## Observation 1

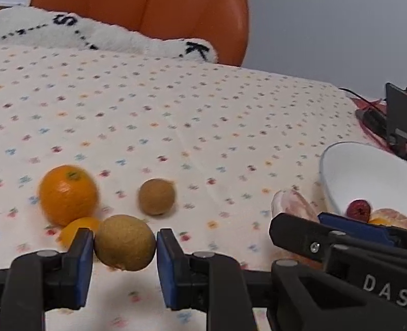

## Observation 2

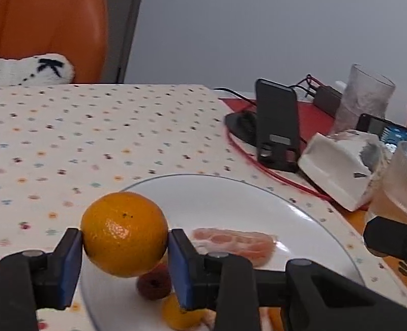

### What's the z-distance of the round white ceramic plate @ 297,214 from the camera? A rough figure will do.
~32 cm

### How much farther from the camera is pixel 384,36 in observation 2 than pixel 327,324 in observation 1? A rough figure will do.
74 cm

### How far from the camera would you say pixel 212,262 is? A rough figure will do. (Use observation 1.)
~11 cm

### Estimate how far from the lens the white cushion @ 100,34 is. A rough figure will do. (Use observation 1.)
~70 cm

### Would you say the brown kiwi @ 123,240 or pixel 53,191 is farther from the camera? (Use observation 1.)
Pixel 53,191

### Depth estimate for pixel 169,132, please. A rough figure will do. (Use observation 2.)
~45 cm

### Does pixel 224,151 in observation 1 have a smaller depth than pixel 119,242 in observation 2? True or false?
False

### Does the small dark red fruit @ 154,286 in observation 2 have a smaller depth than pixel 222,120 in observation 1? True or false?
True

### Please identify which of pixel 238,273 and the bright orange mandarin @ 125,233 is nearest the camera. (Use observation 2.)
Pixel 238,273

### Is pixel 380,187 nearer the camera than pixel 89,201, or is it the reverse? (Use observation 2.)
Pixel 89,201

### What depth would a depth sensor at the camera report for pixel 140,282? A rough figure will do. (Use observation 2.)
~23 cm

